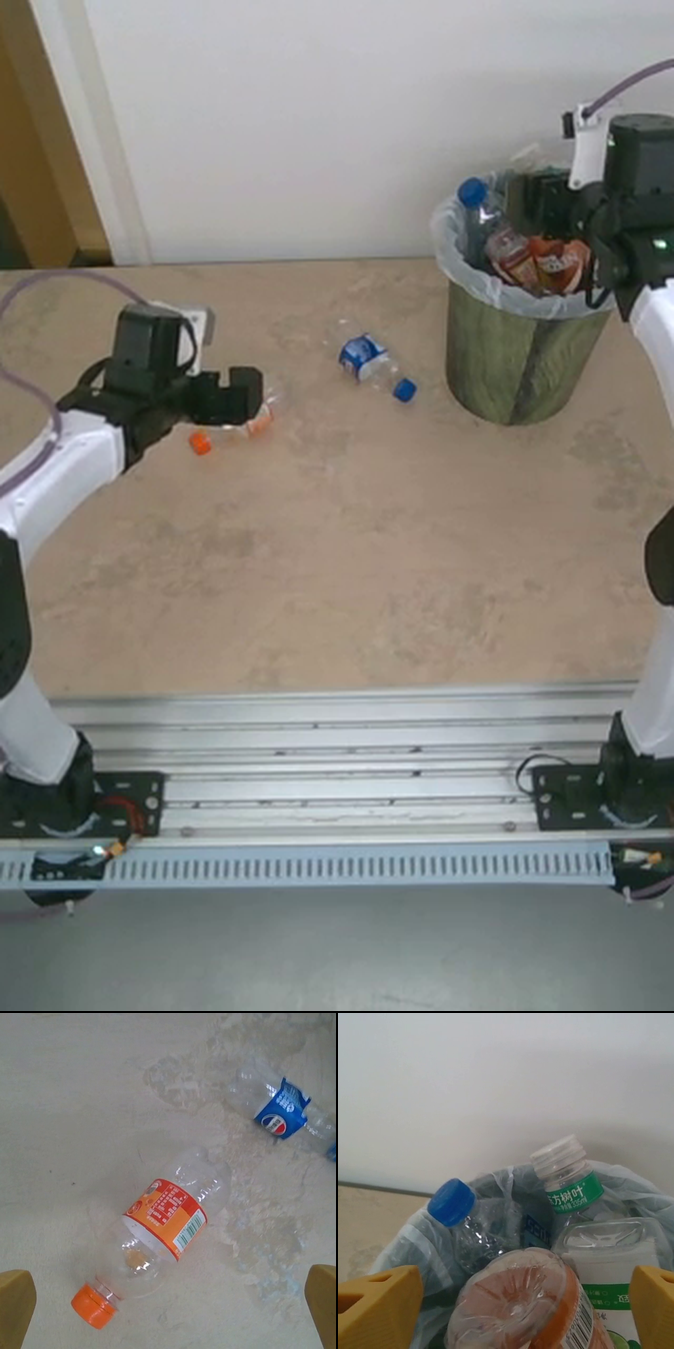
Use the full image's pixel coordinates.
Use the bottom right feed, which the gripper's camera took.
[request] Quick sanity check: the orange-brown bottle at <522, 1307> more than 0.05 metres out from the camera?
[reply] Yes
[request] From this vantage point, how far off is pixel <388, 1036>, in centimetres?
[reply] Roughly 34.2 centimetres
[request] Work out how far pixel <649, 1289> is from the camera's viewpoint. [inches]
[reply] Roughly 3.1 inches
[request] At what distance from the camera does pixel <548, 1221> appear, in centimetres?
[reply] Roughly 22.5 centimetres
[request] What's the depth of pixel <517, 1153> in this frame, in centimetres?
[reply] Roughly 44.2 centimetres
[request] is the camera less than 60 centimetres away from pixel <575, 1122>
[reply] Yes
